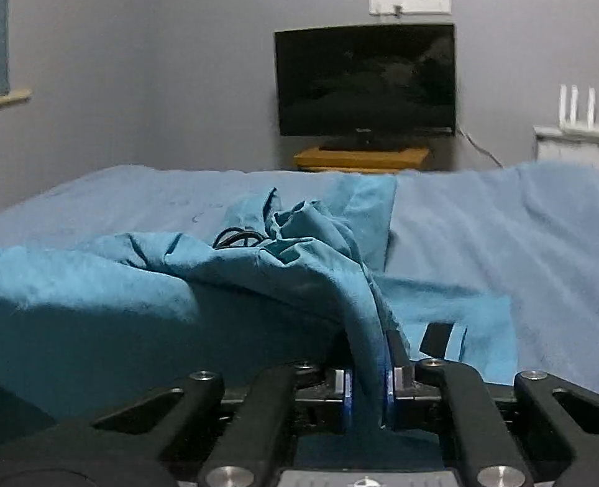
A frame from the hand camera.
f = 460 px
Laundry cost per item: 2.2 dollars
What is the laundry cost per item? The laundry cost is 2.2 dollars per item.
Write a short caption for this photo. A robotic gripper pinches a piece of teal fabric above a blue-covered bed in a bedroom.
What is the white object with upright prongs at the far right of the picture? It looks like a white router with its antennas pointing up.
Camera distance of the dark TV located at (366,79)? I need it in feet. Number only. 6.3
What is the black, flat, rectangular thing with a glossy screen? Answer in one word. Television
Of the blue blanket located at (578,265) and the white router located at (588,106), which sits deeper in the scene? white router
